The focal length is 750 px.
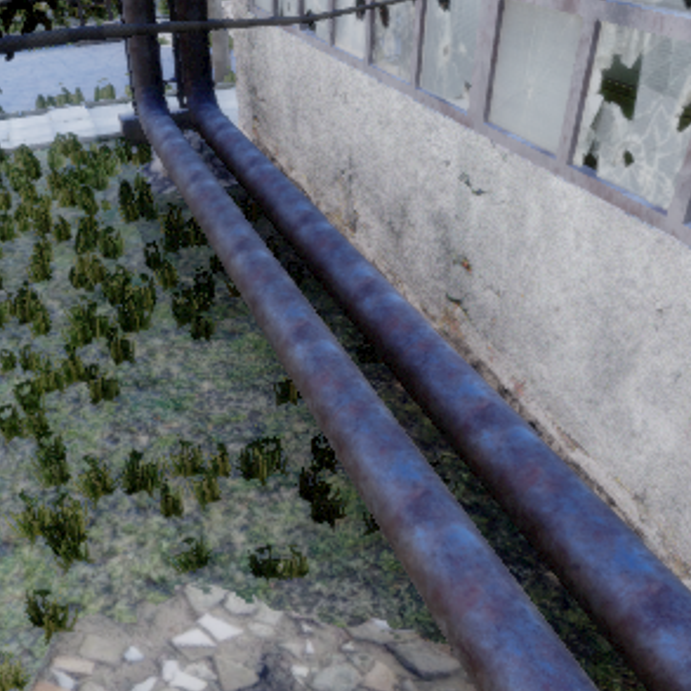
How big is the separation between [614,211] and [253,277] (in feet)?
12.4

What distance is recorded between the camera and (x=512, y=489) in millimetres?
5785

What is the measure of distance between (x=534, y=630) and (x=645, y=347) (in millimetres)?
2543

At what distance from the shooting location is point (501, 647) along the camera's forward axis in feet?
14.6

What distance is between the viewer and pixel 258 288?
27.2 feet

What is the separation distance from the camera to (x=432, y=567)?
16.4ft

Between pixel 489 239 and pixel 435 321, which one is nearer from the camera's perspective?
pixel 489 239

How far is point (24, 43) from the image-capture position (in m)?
4.00

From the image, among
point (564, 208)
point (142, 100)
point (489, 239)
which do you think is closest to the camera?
point (564, 208)

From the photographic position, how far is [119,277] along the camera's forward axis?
1075 centimetres

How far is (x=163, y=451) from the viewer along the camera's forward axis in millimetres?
7747

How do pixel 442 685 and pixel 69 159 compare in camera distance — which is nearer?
pixel 442 685

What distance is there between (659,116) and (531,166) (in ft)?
3.82

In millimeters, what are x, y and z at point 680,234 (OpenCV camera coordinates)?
(2216, -710, 5708)

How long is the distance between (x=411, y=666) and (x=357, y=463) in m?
1.59

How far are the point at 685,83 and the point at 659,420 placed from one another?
3318 mm

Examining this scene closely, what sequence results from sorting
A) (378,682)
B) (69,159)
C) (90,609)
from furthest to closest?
1. (69,159)
2. (90,609)
3. (378,682)

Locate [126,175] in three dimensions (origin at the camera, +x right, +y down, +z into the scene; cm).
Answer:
(-446, -336, 1505)

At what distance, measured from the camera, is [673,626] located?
4624 mm

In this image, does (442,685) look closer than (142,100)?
Yes

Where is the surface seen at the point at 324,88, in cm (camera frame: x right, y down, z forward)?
(-40, -362, 1135)

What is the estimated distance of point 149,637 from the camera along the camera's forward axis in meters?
5.71

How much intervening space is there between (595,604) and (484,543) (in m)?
0.76
